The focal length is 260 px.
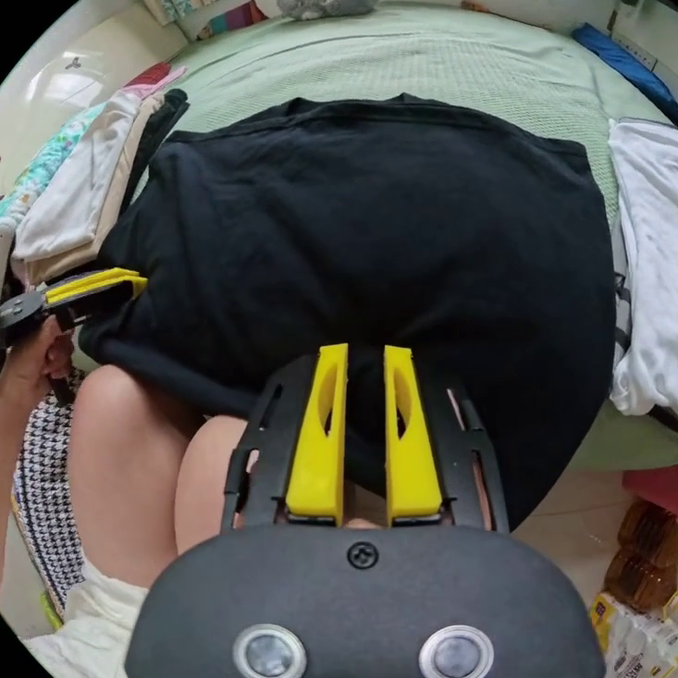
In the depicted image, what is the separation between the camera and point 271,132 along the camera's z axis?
9.20 inches

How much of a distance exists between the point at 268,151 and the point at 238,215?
8.6 cm

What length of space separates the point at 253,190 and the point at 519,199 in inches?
8.92

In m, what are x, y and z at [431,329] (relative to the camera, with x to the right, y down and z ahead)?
(0.058, -0.006, 0.154)

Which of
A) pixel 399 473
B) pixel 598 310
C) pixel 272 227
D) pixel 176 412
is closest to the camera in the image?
pixel 399 473

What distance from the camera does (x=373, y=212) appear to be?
0.565 ft

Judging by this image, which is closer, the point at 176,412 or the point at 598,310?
the point at 598,310

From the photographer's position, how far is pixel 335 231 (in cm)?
17.8

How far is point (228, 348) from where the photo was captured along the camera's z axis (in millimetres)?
195

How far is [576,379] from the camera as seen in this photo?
0.12 m

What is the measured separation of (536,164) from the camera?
0.15m

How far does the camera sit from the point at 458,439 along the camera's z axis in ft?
0.23

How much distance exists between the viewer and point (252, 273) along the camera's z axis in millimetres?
191

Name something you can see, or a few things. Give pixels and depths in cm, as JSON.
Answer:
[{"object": "black short sleeve shirt", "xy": [370, 224], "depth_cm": 17.1}]

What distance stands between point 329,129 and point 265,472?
28.5cm

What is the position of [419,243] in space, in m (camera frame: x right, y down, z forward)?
(0.052, -0.064, 0.159)

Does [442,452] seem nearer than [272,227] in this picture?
Yes

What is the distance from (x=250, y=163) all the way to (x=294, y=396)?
0.26 m
